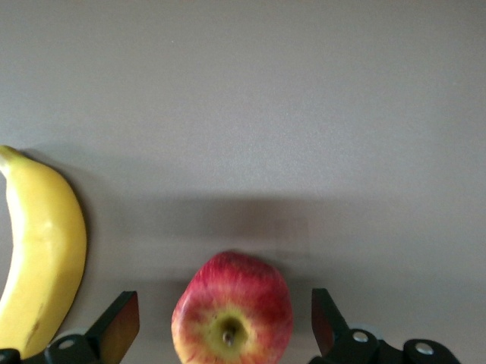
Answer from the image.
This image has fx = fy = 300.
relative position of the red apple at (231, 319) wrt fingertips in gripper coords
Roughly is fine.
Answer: right 0 cm, down 1 cm, back 1 cm
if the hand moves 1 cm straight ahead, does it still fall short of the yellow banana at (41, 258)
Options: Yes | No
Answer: Yes
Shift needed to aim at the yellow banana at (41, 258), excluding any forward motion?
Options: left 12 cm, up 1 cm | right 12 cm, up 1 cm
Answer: left 12 cm, up 1 cm
